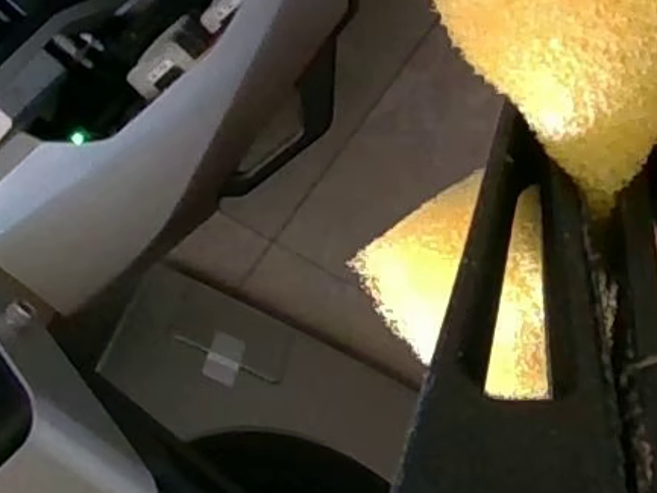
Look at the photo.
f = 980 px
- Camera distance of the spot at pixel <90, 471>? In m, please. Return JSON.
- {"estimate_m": 0.35}
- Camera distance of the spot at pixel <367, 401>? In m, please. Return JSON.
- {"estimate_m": 1.60}
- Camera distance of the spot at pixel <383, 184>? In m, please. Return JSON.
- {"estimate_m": 1.53}
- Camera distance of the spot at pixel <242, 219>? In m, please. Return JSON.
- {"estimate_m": 1.57}
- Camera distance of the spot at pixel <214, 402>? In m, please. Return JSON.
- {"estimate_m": 1.52}
